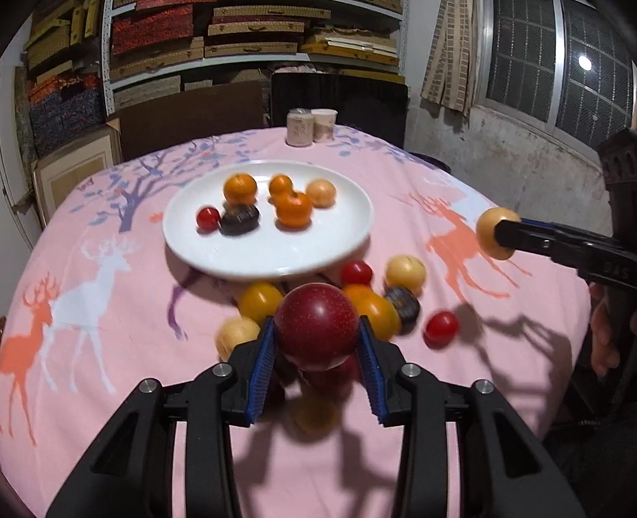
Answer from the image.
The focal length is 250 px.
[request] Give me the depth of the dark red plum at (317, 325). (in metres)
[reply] 0.096 metres
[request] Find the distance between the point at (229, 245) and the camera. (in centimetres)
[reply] 26.9 centimetres
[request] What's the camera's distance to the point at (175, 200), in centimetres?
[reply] 28.5 centimetres
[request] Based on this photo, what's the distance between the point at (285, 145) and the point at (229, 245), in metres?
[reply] 0.405 metres
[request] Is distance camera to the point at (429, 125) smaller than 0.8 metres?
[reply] nope
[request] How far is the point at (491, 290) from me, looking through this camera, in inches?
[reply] 9.6 inches
